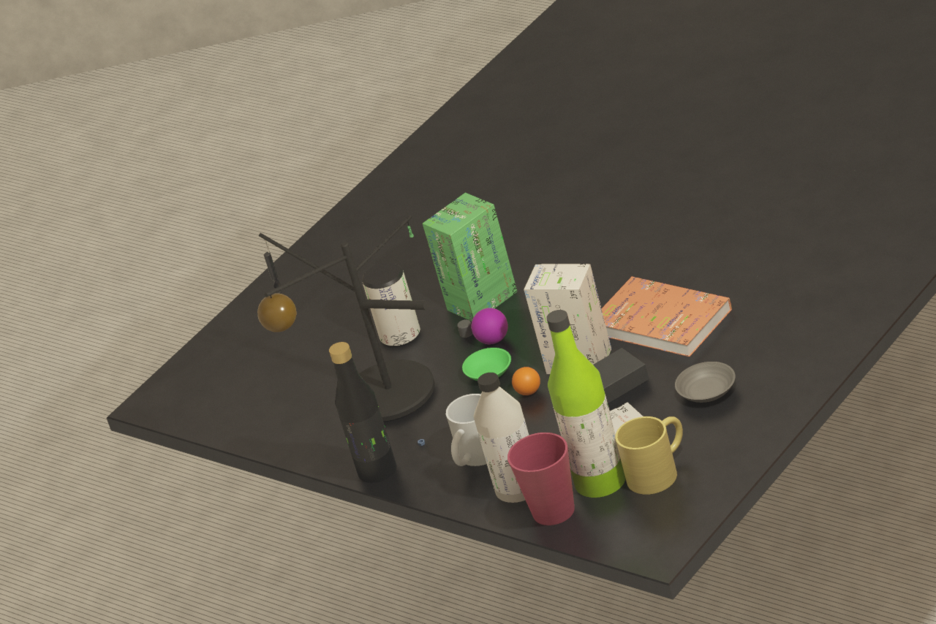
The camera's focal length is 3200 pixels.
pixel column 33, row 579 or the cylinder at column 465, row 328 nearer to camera The cylinder at column 465, row 328 is the nearer one.
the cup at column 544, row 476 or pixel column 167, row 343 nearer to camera The cup at column 544, row 476 is the nearer one.
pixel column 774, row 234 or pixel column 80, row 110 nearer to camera Pixel column 774, row 234 is the nearer one.
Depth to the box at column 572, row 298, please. Around 4.77 meters.
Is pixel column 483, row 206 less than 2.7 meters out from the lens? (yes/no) no
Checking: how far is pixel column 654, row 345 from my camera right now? About 4.87 meters from the camera.
